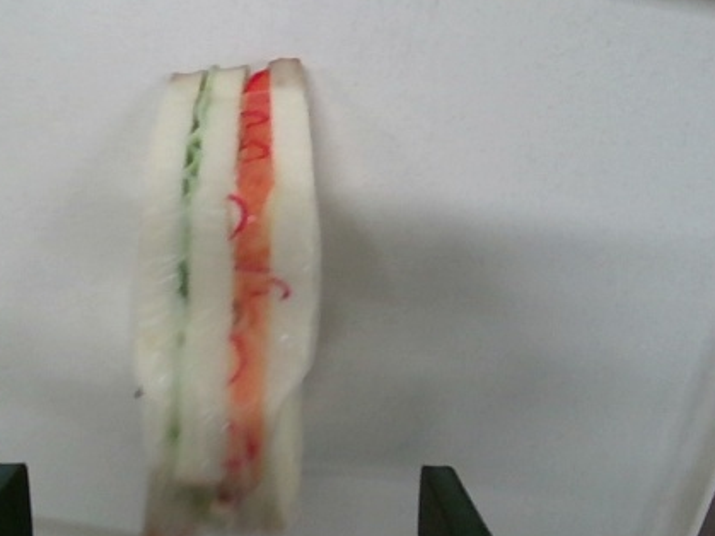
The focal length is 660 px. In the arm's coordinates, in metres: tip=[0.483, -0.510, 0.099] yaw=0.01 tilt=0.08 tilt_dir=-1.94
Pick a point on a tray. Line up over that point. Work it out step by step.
Tray: pixel (548, 186)
Spot straight below the gripper: (235, 443)
Error right in the image: about 0.107 m
Error up in the image: about 0.059 m
Image right, in the arm's axes = (cos(yaw), sin(yaw)) = (cos(0.01), sin(0.01)) = (1.000, 0.010)
Image up, in the arm's axes = (-sin(yaw), cos(yaw)) = (-0.010, 1.000)
Move = error right * image right + error up * image up = 0.107 * (1.000, 0.010) + 0.059 * (-0.010, 1.000) = (0.106, 0.060) m
Goal = tip + move = (0.483, -0.510) + (0.106, 0.060) = (0.589, -0.450) m
Distance to move = sqrt(0.106^2 + 0.060^2) = 0.122 m
Lined up before the move (within 0.02 m)? 0.122 >= 0.02, so no
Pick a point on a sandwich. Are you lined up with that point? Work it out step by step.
Sandwich: pixel (227, 308)
Spot straight below the gripper: (235, 443)
Error right in the image: about -0.003 m
Error up in the image: about 0.035 m
Image right, in the arm's axes = (cos(yaw), sin(yaw)) = (cos(0.01), sin(0.01)) = (1.000, 0.010)
Image up, in the arm's axes = (-sin(yaw), cos(yaw)) = (-0.010, 1.000)
Move = error right * image right + error up * image up = -0.003 * (1.000, 0.010) + 0.035 * (-0.010, 1.000) = (-0.003, 0.035) m
Goal = tip + move = (0.483, -0.510) + (-0.003, 0.035) = (0.480, -0.475) m
Distance to move = sqrt((-0.003)^2 + 0.035^2) = 0.035 m
Lined up (within 0.02 m)? 0.035 >= 0.02, so no
